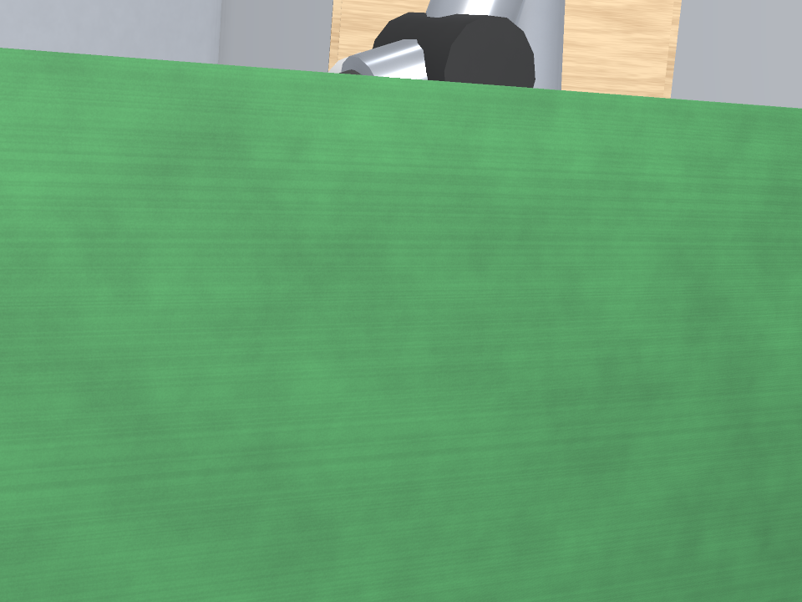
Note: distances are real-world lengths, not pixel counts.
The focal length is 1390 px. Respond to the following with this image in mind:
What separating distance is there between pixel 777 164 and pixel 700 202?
58 mm

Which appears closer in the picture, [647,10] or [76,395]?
[76,395]

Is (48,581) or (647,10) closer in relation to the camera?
(48,581)

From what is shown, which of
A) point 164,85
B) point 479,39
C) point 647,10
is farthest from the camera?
point 647,10

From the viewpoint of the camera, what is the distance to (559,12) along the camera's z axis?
1.007 m

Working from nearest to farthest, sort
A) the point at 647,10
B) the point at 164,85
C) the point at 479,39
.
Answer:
the point at 164,85, the point at 479,39, the point at 647,10

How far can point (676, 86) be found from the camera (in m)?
4.680

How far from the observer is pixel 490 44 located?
91.3cm

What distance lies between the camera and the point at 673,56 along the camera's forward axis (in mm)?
1402

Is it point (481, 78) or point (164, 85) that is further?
point (481, 78)

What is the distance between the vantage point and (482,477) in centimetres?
70.6

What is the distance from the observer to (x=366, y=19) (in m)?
1.376

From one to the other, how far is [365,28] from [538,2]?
409 mm

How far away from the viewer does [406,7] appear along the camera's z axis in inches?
54.17

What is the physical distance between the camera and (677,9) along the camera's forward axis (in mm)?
1394

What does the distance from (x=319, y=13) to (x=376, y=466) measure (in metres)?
4.987

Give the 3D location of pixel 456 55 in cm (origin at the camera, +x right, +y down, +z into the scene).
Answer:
(3.6, -15.9, 89.8)

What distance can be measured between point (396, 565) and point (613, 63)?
82.7cm

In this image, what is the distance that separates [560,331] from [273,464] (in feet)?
0.555

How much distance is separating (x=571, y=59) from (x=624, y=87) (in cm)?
6.1

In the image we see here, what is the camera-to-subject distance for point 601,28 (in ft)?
4.559

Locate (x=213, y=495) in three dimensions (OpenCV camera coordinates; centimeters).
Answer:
(-8.5, 8.8, 63.0)

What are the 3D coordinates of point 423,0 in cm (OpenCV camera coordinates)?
(2.3, -29.8, 137.6)
